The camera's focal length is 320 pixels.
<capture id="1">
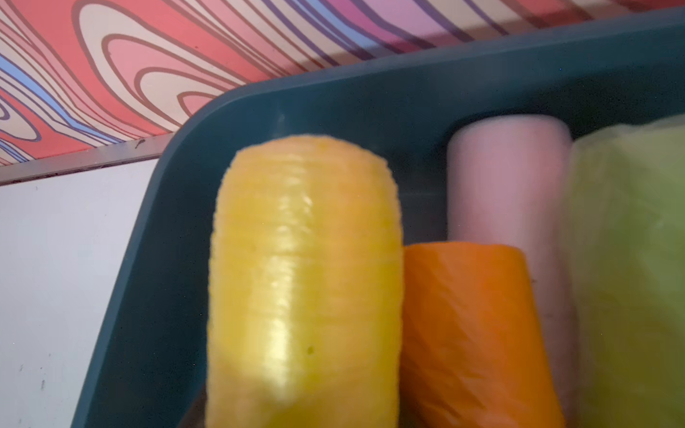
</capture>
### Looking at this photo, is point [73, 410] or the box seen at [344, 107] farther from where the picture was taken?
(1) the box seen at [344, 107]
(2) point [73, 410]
(2) point [73, 410]

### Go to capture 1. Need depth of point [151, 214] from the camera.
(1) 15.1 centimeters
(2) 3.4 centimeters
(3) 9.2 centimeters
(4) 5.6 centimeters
(1) 15.1 centimeters

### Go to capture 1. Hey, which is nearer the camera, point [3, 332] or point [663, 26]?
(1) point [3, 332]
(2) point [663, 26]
(2) point [663, 26]

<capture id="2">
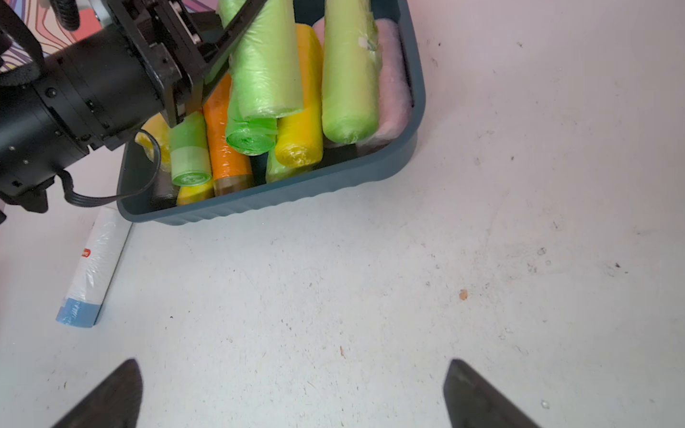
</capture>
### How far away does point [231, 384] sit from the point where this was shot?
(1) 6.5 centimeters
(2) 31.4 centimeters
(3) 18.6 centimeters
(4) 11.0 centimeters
(2) 31.4 centimeters

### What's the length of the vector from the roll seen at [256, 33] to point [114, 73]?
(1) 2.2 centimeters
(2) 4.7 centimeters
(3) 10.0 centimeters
(3) 10.0 centimeters

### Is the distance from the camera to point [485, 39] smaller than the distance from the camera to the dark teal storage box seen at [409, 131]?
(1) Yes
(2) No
(2) No

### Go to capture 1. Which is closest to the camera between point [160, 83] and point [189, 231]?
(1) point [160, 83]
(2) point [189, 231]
(2) point [189, 231]

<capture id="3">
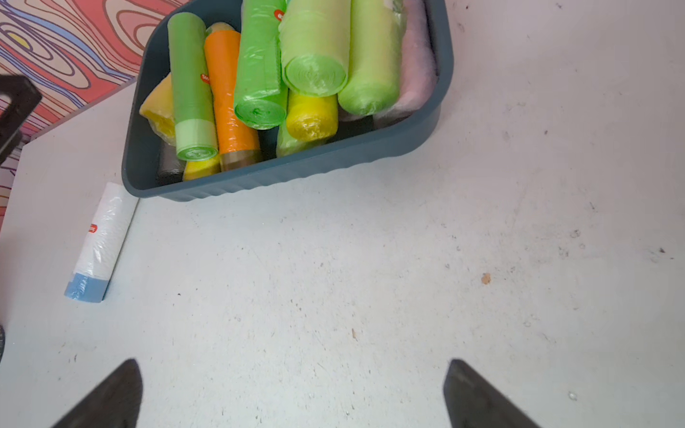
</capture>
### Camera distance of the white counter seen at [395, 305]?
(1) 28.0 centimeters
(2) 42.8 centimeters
(1) 28.0 centimeters

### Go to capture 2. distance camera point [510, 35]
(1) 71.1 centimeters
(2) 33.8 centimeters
(2) 33.8 centimeters

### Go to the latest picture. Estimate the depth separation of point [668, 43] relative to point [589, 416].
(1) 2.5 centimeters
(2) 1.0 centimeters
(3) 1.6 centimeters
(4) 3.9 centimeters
(4) 3.9 centimeters

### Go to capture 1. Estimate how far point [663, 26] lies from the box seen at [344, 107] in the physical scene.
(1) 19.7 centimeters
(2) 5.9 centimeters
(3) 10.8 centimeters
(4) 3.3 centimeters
(3) 10.8 centimeters

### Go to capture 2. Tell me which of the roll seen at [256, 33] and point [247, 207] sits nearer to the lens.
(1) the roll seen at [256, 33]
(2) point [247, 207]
(1) the roll seen at [256, 33]

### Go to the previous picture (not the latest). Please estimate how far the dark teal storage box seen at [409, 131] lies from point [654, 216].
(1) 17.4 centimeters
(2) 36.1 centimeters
(1) 17.4 centimeters

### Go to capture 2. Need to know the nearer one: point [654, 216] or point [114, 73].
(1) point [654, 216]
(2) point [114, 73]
(2) point [114, 73]

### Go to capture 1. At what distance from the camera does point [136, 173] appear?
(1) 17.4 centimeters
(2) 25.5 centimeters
(2) 25.5 centimeters

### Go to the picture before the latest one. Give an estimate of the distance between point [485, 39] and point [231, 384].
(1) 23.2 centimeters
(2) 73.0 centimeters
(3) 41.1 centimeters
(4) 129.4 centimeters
(3) 41.1 centimeters

